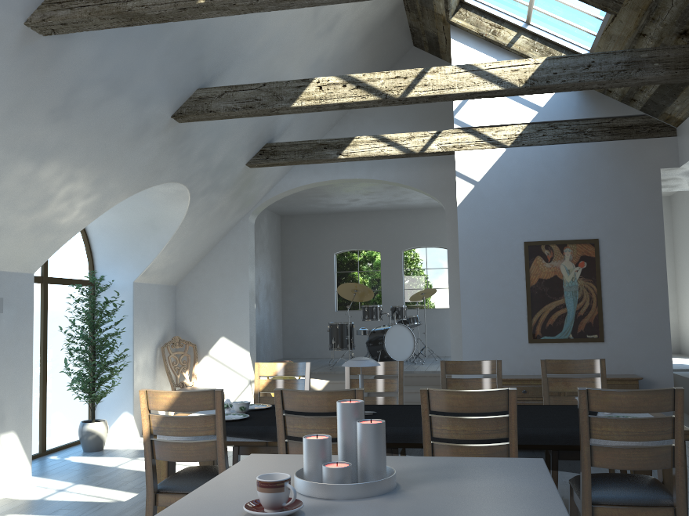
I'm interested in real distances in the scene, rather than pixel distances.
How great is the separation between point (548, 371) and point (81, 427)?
483 cm

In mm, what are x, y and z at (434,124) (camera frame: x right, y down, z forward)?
(1138, -1692, 8782)

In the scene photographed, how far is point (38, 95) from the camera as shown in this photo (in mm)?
4553

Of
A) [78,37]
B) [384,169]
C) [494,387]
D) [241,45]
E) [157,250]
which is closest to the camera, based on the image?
[78,37]

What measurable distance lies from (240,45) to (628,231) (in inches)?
166

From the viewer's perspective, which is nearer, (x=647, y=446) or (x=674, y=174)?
(x=647, y=446)

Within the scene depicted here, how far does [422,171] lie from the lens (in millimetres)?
8770

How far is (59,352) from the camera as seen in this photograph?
7515 mm

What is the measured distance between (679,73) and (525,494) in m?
4.36

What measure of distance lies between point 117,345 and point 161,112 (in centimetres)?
341

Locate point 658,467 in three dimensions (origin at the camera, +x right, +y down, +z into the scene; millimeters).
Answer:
(1459, 972, 3240)

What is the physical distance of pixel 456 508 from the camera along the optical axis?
1772 mm

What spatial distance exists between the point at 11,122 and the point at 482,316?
15.6ft

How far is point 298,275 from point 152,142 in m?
8.38

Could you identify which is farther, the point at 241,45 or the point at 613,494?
the point at 241,45

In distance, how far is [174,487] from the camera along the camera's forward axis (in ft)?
12.3

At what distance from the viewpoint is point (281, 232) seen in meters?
14.4

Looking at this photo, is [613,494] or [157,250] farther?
[157,250]

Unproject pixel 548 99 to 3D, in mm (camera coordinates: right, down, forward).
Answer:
(2134, -1658, 7292)

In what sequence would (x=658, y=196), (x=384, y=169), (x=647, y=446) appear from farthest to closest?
1. (x=384, y=169)
2. (x=658, y=196)
3. (x=647, y=446)

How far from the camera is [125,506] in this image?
16.9ft

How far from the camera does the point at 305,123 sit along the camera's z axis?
8.24 m

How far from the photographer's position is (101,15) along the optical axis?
3.92 metres
